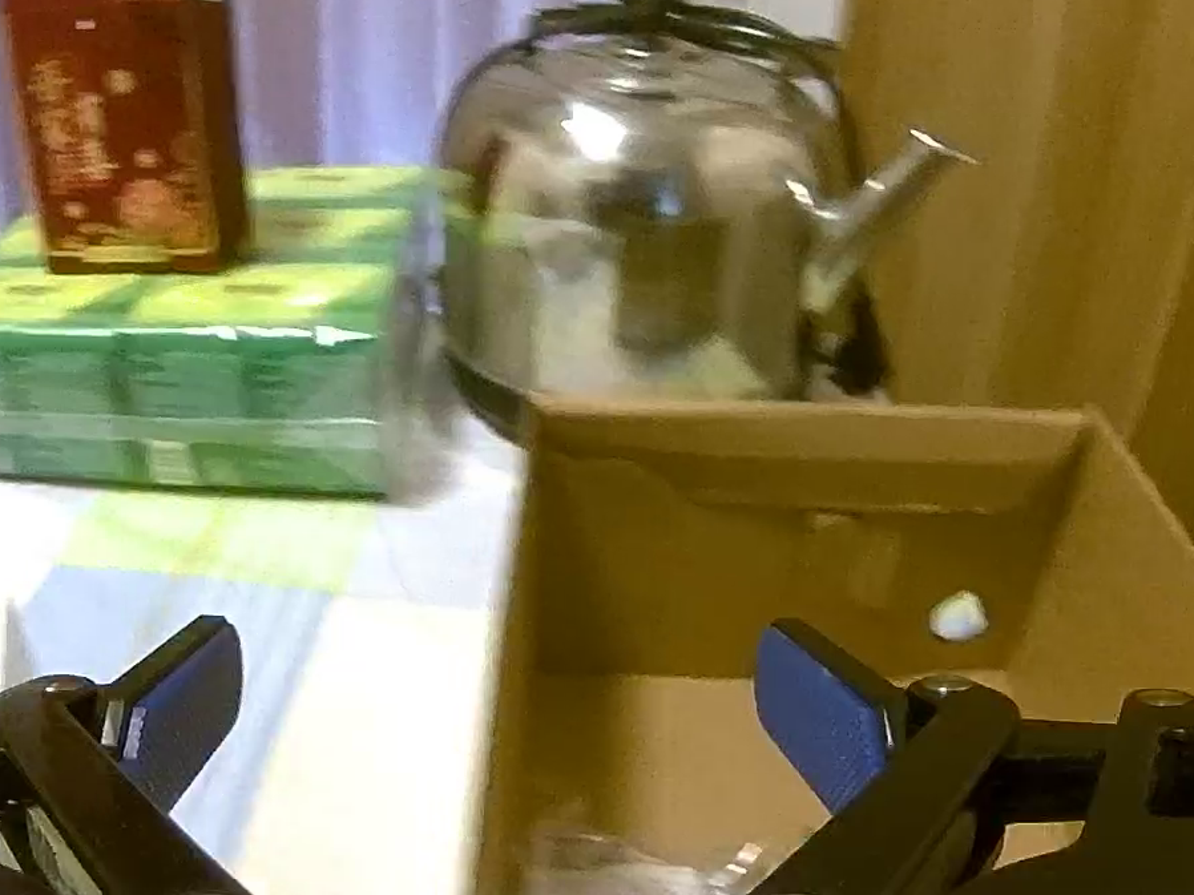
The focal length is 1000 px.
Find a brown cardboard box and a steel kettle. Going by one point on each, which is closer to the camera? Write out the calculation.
Brown cardboard box: pixel (668, 533), depth ≈ 36.3 cm
Steel kettle: pixel (660, 221), depth ≈ 49.1 cm
Compare the depths: 36.3 < 49.1
Closer to the camera: brown cardboard box
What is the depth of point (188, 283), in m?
0.494
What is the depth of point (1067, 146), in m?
0.581
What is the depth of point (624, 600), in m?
0.380
